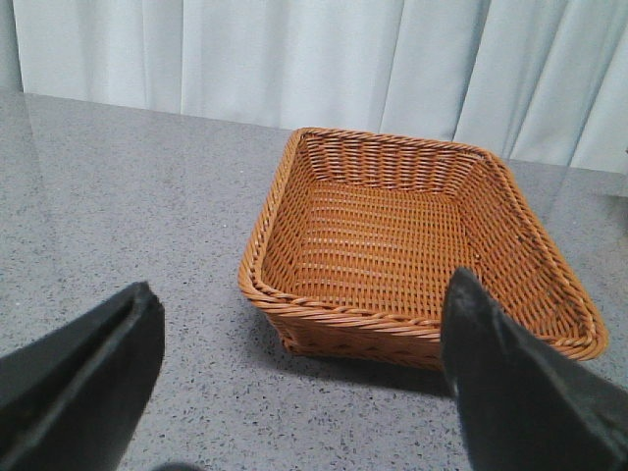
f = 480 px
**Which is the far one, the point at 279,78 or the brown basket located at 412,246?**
the point at 279,78

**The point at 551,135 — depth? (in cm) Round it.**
about 75 centimetres

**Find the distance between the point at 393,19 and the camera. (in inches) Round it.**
about 26 inches

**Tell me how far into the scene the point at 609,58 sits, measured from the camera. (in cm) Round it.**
about 69 centimetres

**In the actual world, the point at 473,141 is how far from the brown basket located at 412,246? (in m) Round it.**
about 0.34 metres

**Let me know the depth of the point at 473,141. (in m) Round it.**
about 0.75 metres

